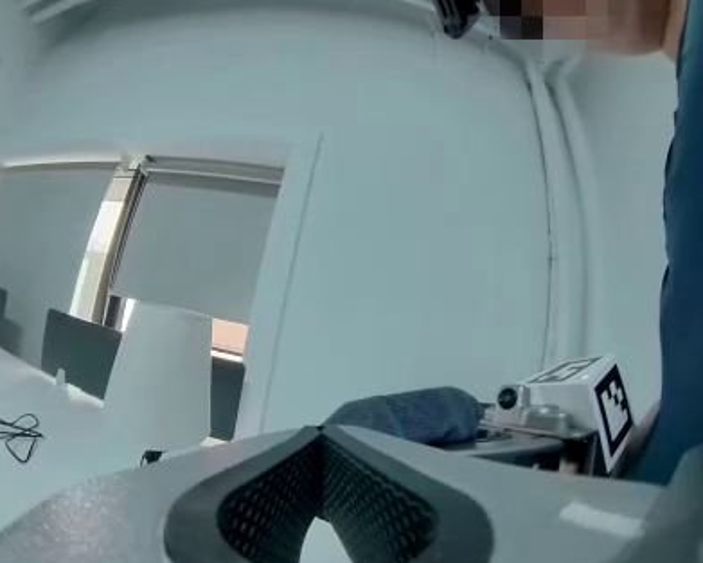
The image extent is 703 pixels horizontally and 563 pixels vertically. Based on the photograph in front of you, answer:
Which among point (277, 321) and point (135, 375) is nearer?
point (135, 375)

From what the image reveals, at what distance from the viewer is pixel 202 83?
0.962 meters

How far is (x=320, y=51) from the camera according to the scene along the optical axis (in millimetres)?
1066

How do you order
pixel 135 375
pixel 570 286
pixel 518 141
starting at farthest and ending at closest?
pixel 518 141
pixel 570 286
pixel 135 375

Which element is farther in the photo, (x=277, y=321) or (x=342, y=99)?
(x=342, y=99)

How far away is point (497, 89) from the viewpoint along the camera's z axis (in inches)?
45.63

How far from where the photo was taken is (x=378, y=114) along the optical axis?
101.5 centimetres

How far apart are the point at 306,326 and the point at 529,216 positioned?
38.75 inches

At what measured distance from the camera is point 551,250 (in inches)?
39.41

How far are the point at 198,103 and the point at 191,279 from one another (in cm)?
76.0

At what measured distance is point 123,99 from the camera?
912 millimetres

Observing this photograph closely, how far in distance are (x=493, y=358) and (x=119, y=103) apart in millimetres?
1955

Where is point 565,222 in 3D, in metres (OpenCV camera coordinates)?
(0.901, -0.255, 0.989)

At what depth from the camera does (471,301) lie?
0.909 meters

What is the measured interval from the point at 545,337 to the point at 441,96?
3.633 feet

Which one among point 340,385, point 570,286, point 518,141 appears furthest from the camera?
point 518,141

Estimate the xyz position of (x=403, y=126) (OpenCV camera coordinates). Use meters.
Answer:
(0.216, -0.623, 1.017)

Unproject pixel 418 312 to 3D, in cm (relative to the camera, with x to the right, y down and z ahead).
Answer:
(21.8, 9.9, 87.7)

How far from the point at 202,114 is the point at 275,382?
108.9 cm

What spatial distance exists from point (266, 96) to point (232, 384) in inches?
43.49

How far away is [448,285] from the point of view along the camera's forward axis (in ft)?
2.981

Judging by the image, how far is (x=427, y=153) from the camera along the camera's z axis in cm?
100.3

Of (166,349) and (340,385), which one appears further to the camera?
(340,385)
